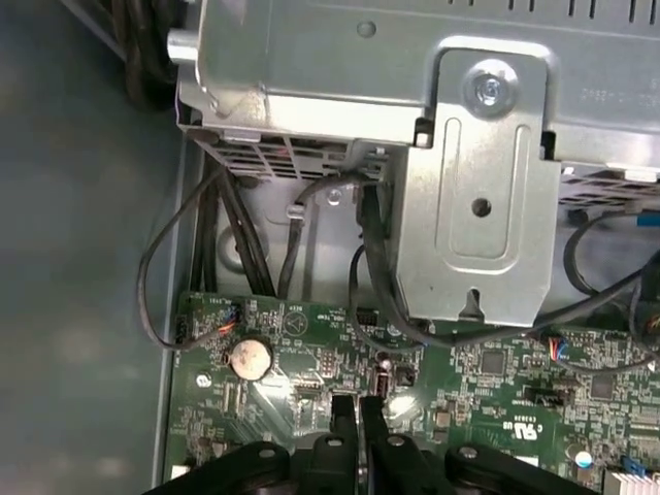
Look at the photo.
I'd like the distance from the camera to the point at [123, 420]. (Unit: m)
0.165 m
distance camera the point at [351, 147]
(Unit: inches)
5.5 in
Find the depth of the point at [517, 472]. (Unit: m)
0.096 m
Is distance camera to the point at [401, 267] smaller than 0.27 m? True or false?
True
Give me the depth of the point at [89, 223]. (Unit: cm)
12.8 cm
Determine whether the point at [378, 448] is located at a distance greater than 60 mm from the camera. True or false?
True
